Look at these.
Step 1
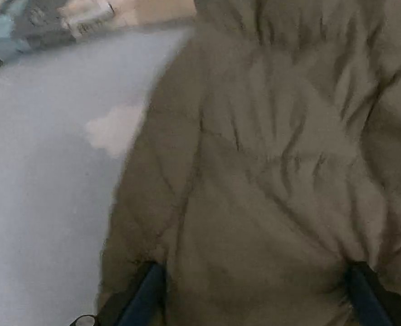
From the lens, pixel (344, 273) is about 101 millimetres away.
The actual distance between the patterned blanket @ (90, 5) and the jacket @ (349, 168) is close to 560 millimetres.
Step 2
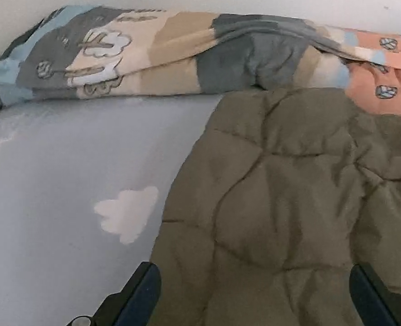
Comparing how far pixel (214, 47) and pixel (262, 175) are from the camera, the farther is pixel (214, 47).
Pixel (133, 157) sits 401 millimetres from the camera.
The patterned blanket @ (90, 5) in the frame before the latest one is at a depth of 466 millimetres.
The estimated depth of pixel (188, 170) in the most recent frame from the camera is 224 millimetres.
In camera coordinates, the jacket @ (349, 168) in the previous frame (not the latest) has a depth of 122 millimetres.
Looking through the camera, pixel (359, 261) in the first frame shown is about 99 millimetres away.
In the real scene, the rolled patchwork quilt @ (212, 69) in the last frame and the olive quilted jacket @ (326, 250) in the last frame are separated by 415 millimetres, point to point.
